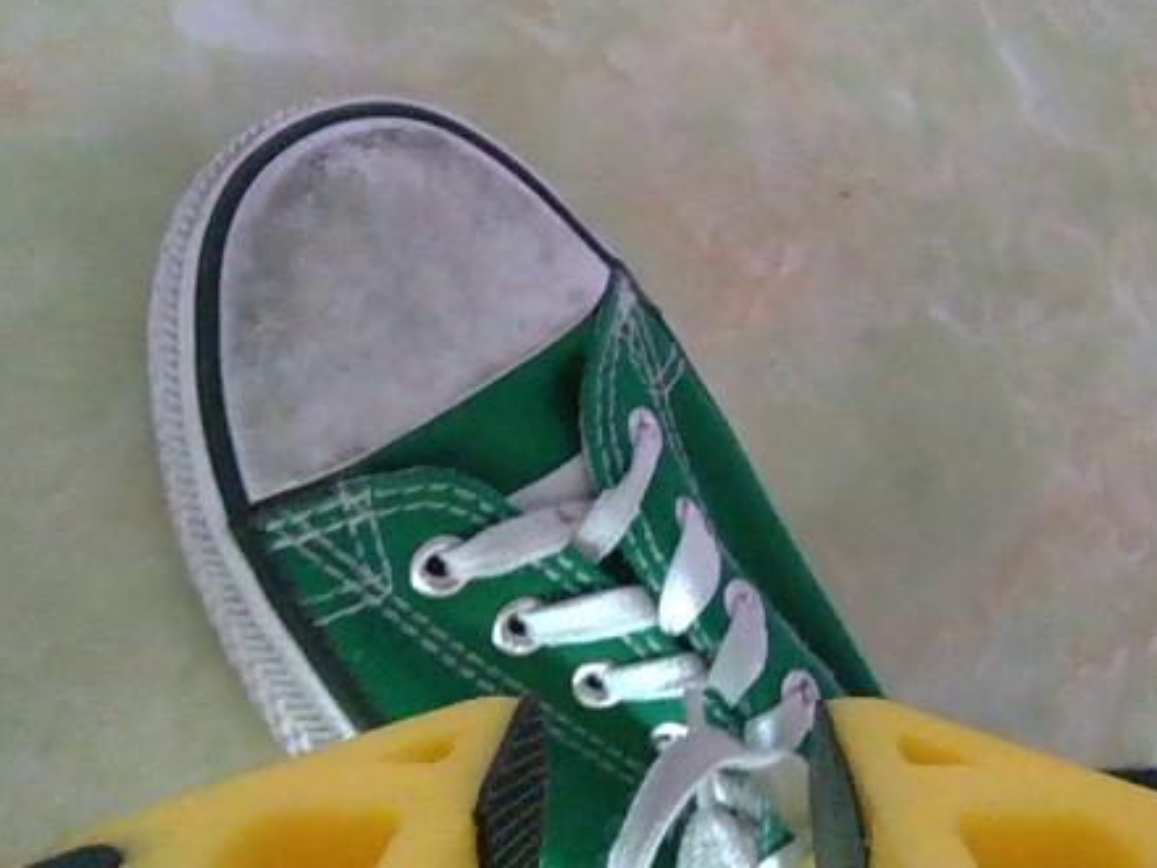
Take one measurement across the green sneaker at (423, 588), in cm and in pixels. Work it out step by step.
Physical span ≈ 9.0 cm
Endpoints: (250, 693), (719, 411)
Span in the image = √((719 - 250)² + (693 - 411)²) = 547 px
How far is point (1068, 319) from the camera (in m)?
0.301
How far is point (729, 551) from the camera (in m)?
0.180
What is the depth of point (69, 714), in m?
0.155
